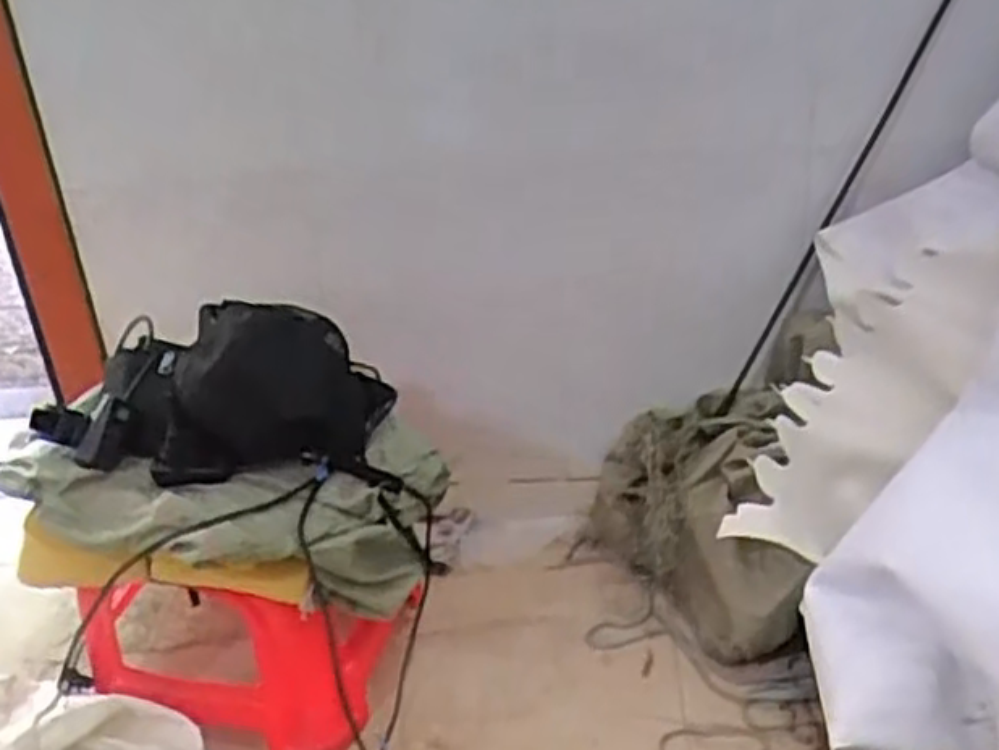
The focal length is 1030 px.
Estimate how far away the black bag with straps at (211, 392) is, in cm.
99.9
